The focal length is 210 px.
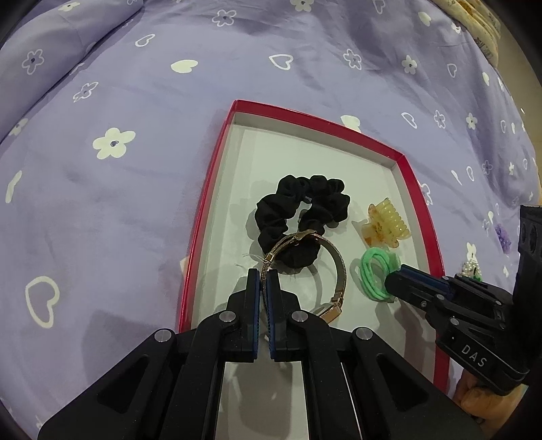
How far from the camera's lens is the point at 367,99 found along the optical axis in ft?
0.854

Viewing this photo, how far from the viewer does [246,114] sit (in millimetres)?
184

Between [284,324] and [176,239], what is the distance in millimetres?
90

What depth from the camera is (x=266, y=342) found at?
4.39 inches

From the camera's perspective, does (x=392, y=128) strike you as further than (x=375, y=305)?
Yes

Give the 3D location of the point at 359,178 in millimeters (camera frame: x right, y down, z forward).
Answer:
(102, -46, 198)

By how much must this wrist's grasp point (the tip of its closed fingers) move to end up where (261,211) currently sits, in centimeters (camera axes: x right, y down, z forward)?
(0.0, -4.2, 0.2)

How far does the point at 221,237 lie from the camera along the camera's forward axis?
0.451 ft

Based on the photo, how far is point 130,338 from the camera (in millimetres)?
93

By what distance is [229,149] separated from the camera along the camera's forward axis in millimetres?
174

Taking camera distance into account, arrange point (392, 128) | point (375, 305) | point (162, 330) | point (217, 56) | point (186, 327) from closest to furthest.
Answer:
point (162, 330) < point (186, 327) < point (375, 305) < point (217, 56) < point (392, 128)

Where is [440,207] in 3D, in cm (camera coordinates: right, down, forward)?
(26.1, -2.2, 22.0)

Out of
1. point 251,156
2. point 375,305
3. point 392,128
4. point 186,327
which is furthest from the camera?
point 392,128

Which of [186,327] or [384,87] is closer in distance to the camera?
[186,327]

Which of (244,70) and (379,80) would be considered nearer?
(244,70)

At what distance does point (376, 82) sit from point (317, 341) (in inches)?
16.07

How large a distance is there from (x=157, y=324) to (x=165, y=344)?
0.183 feet

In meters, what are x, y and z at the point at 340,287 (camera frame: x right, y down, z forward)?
(0.050, 0.041, 0.122)

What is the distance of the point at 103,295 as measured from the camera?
0.099 metres

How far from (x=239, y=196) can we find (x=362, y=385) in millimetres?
140

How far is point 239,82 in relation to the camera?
21.7cm

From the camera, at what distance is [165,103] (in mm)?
178

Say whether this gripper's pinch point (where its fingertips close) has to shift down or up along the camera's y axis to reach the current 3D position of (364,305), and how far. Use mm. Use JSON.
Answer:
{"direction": "down", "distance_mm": 29}

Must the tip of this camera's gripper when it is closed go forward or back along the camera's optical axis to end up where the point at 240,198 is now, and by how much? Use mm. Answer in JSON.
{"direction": "forward", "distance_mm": 25}

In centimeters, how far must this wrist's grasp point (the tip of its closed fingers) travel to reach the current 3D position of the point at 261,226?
3.2

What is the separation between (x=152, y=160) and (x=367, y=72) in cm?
37.7

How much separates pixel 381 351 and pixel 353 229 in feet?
0.422
